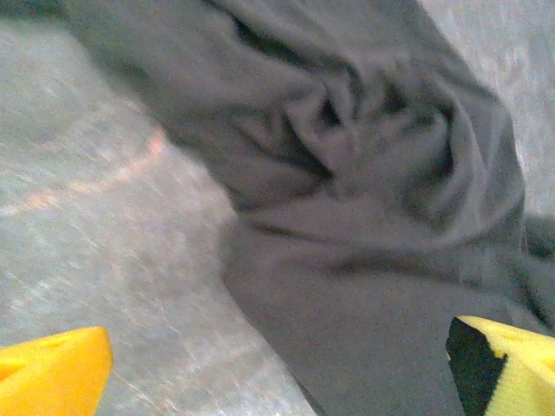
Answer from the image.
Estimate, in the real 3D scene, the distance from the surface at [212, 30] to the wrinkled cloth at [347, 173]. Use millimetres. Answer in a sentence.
The surface at [212, 30] and the wrinkled cloth at [347, 173] sit about 122 mm from each other.

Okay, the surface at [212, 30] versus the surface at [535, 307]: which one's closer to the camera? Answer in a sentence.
Measured from the camera, the closer of the surface at [212, 30] and the surface at [535, 307] is the surface at [212, 30].

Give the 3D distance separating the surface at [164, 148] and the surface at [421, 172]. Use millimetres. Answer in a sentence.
The actual distance between the surface at [164, 148] and the surface at [421, 172] is close to 162 mm.

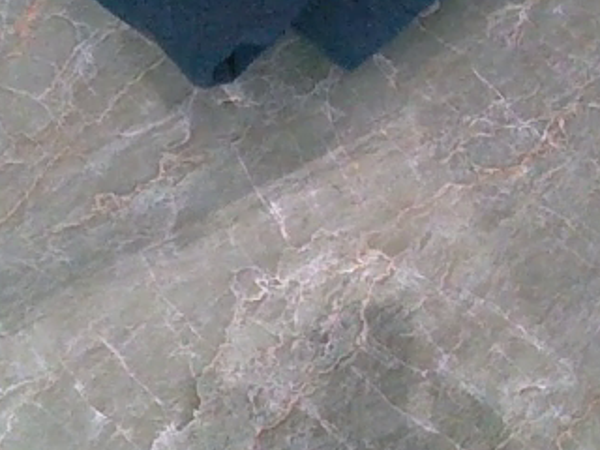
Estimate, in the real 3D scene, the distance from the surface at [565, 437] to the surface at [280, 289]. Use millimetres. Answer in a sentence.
The surface at [565, 437] and the surface at [280, 289] sit about 85 mm from each other.

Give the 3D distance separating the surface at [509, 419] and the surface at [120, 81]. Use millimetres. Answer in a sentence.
The actual distance between the surface at [509, 419] and the surface at [120, 81] is close to 150 mm.

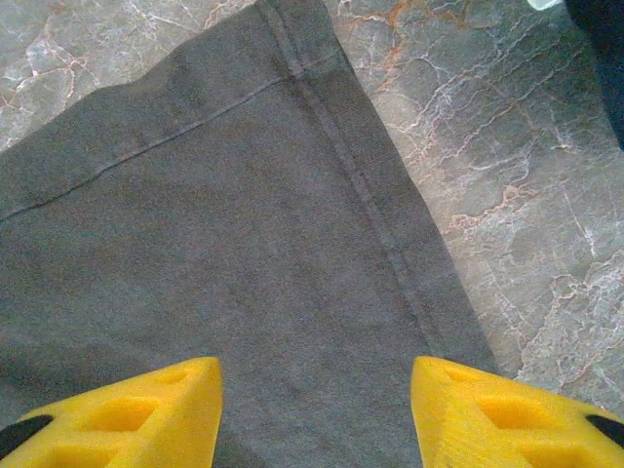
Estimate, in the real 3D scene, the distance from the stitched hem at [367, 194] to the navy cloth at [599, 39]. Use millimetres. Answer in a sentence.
The stitched hem at [367, 194] and the navy cloth at [599, 39] sit about 84 mm from each other.

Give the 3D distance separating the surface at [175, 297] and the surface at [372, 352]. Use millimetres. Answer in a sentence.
The actual distance between the surface at [175, 297] and the surface at [372, 352] is close to 84 mm.

